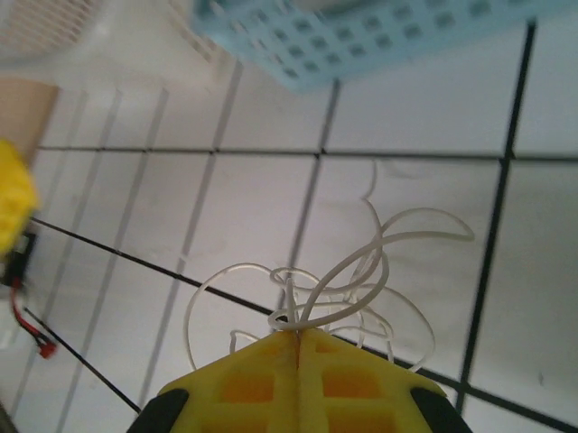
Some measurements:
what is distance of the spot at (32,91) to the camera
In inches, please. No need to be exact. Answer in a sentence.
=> Along the camera's viewing axis, the spot at (32,91) is 22 inches out.
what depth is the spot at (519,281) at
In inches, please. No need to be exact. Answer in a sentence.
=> The spot at (519,281) lies at roughly 6 inches from the camera.
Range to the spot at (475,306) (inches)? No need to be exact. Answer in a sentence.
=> The distance between the lens and the spot at (475,306) is 6 inches.
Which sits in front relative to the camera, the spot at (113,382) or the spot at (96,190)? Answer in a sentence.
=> Comparing the spot at (113,382) with the spot at (96,190), the nearer to the camera is the spot at (113,382).
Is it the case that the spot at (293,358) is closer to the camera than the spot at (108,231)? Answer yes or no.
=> yes
